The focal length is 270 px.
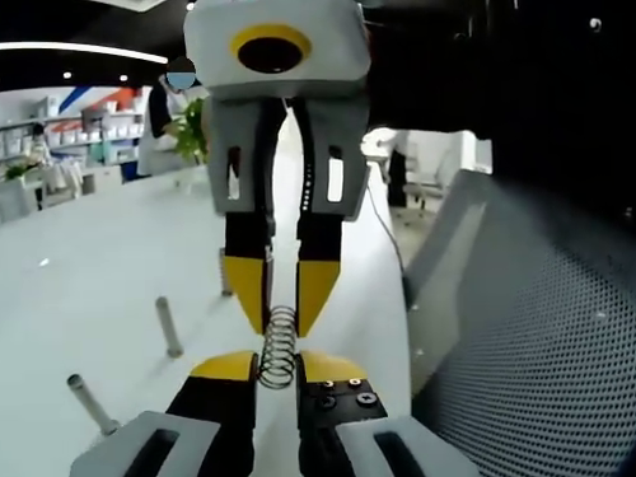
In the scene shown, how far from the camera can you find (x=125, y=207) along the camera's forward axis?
65.1cm

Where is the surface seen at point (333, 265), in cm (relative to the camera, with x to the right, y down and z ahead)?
(0.8, 1.3, 13.1)

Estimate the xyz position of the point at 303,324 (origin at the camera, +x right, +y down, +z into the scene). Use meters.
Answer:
(-0.007, 0.045, 0.136)

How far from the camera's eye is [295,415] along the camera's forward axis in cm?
16.1

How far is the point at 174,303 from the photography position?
268mm

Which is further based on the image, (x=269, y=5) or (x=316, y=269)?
(x=316, y=269)

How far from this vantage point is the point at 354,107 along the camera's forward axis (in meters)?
0.12

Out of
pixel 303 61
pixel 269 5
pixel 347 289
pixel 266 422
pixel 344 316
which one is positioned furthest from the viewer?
pixel 347 289

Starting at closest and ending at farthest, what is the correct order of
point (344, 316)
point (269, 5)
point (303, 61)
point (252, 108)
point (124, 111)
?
point (269, 5) < point (303, 61) < point (252, 108) < point (344, 316) < point (124, 111)

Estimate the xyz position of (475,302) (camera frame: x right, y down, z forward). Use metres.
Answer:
(0.140, 0.057, 0.204)

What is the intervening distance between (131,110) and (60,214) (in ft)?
15.23

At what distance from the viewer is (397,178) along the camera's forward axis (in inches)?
140.04

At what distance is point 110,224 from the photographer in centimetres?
51.2

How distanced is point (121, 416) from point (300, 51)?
0.24 m

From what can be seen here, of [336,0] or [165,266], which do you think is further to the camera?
[165,266]

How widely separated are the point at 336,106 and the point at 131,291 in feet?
1.04

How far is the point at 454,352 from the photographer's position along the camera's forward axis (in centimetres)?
19.7

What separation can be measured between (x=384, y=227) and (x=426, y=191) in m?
3.43

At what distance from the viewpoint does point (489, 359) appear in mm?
152

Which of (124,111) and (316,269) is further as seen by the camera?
(124,111)

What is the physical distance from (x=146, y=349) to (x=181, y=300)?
3.41 inches

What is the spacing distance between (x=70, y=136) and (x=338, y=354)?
4.70 m

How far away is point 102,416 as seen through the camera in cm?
10.0
